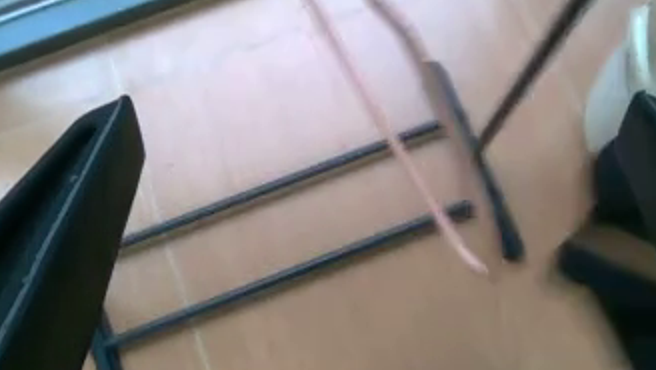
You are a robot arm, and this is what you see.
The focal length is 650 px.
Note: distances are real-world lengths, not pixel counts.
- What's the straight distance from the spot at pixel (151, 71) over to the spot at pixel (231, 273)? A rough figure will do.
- 39 cm
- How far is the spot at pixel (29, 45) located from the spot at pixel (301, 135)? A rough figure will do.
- 51 cm
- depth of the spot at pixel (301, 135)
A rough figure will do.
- 117 cm
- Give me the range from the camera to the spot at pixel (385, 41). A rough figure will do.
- 121 cm
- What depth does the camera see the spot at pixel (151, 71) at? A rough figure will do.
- 118 cm
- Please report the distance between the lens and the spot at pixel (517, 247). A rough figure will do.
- 114 cm
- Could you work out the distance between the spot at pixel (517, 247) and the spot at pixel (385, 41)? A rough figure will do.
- 44 cm
